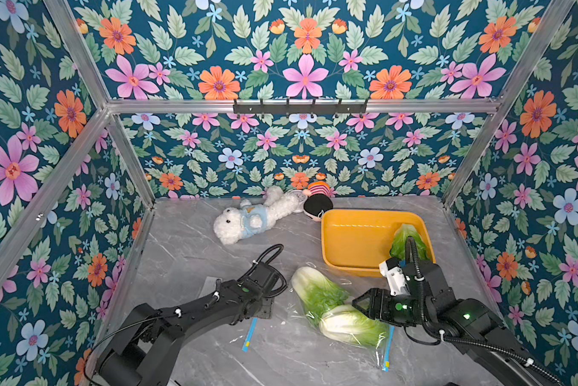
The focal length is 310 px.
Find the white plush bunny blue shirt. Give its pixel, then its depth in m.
(231, 225), 1.040 m
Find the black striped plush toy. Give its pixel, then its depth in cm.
(318, 200), 113.4 cm
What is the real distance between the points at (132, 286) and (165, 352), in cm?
64.9
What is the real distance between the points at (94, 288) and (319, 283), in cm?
67.1
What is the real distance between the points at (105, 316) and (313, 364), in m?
0.660
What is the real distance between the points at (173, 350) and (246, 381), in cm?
43.6
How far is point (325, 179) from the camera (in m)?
1.190
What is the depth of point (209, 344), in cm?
88.2
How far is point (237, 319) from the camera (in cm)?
63.2
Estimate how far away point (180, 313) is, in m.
0.505
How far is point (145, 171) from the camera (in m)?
1.163
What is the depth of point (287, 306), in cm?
89.0
